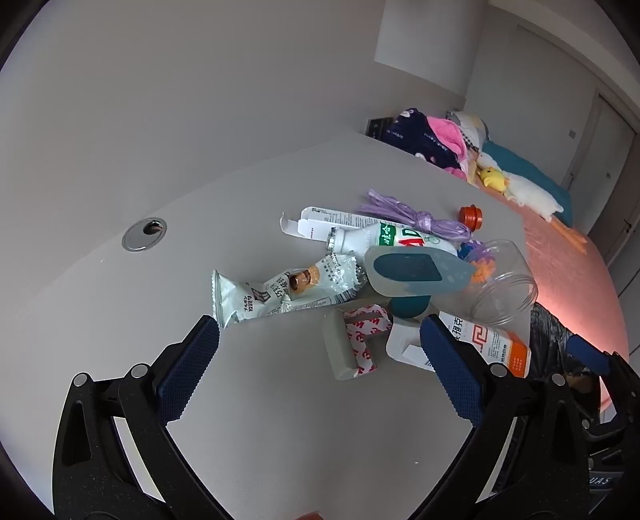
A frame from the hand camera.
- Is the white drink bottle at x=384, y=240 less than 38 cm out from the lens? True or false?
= True
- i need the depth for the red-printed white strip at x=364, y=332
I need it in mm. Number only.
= 194
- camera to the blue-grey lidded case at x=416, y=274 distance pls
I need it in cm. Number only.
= 19.5
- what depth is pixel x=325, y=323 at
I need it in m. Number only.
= 0.190
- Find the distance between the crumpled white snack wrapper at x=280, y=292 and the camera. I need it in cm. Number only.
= 18.8
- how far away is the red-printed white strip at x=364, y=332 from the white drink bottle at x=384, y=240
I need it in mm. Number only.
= 102
